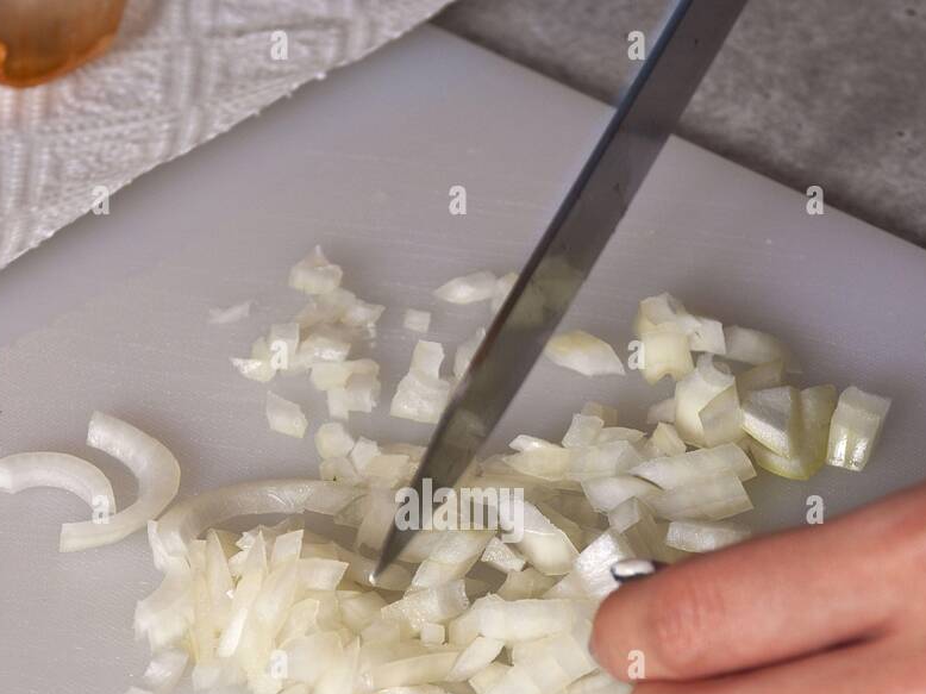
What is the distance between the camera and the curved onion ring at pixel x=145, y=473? Its depth is about 59.6 cm.
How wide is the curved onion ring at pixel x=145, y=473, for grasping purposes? I'd put it at 2.5 cm.
